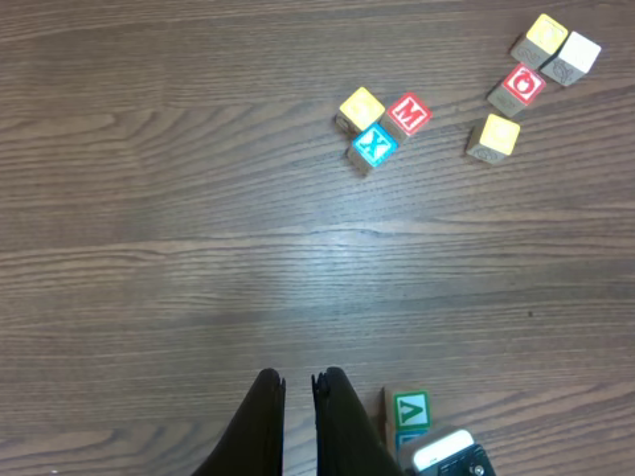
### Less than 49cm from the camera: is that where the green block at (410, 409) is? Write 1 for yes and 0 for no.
1

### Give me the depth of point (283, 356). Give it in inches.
That's 14.9in.

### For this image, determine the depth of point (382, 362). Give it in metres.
Its depth is about 0.386m.

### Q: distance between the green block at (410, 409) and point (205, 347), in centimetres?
The distance is about 18.1cm.

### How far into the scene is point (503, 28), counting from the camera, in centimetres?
43.2cm.

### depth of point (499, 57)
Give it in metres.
Roughly 0.428m from the viewpoint.

